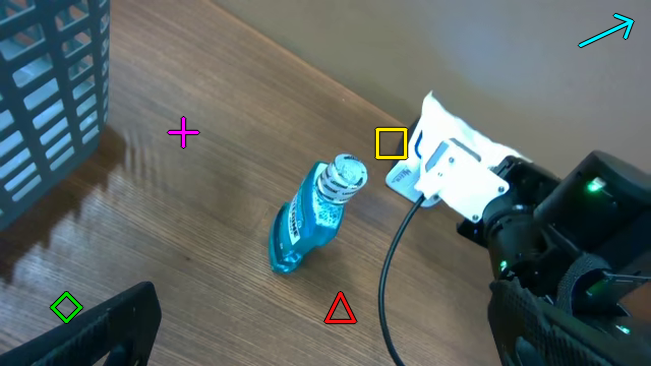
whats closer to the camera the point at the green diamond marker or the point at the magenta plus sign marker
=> The point at the green diamond marker.
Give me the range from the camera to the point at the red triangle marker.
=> 385 millimeters.
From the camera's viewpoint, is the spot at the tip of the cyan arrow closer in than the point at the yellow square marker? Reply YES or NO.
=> YES.
